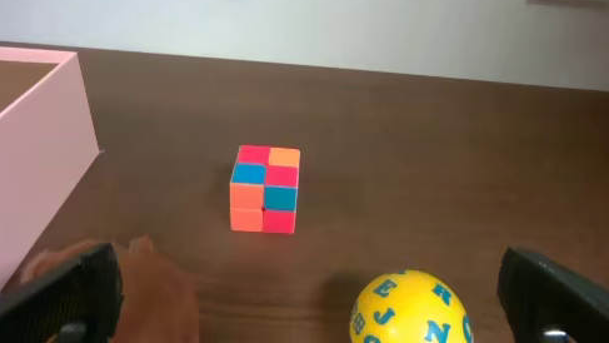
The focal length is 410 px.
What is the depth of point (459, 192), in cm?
39.7
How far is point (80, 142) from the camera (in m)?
0.356
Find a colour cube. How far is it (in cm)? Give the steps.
Position in the image: (264, 180)
Opposite edges: (261, 231), (266, 147)
Size in pixels = sqrt((266 - 261)**2 + (231 - 147)**2) = 84 px
Physical size ~ 6.7 cm
Depth = focal length * physical size / size in pixels = 410 * 6.7 / 84 = 32.7 cm
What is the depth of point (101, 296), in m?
0.086
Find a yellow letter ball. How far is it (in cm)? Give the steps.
Position in the image: (409, 307)
Opposite edges: (354, 306), (462, 306)
Size in pixels = 462 - 354 = 108 px
Physical size ~ 5.7 cm
Depth = focal length * physical size / size in pixels = 410 * 5.7 / 108 = 21.6 cm
